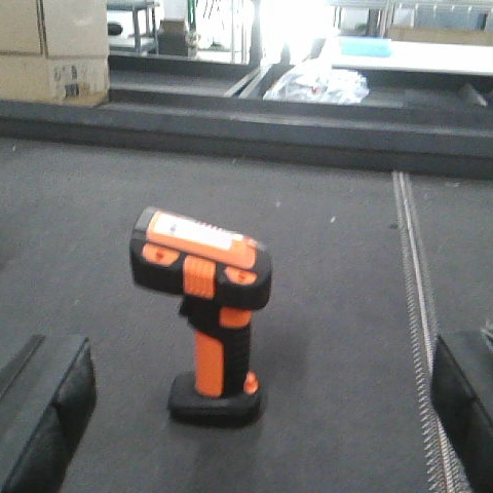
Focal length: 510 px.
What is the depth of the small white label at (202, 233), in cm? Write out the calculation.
True size: about 5.7 cm
Opposite edges: (155, 222), (232, 241)
Size in the image = sqrt((232 - 155)^2 + (241 - 222)^2) = 79 px
Distance = focal length * true size / size in the image = 510 * 5.7 / 79 = 36.8 cm
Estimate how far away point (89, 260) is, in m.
0.65
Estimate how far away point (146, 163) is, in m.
0.94
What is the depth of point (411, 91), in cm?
180.8
